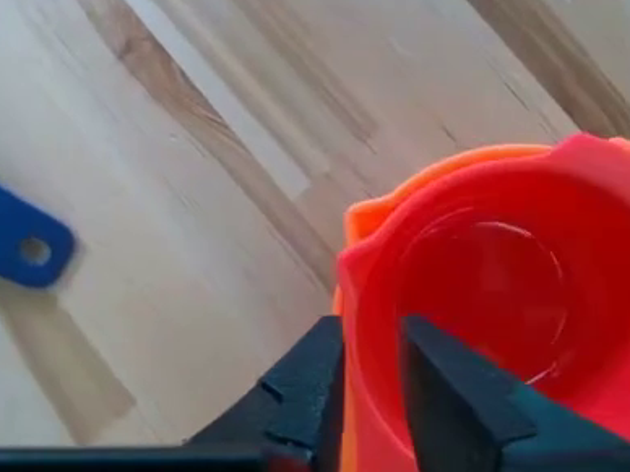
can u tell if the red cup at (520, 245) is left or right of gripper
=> right
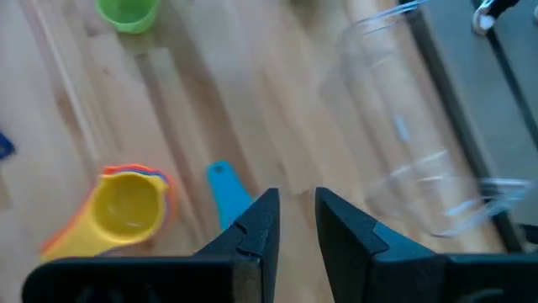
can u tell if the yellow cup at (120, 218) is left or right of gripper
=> left
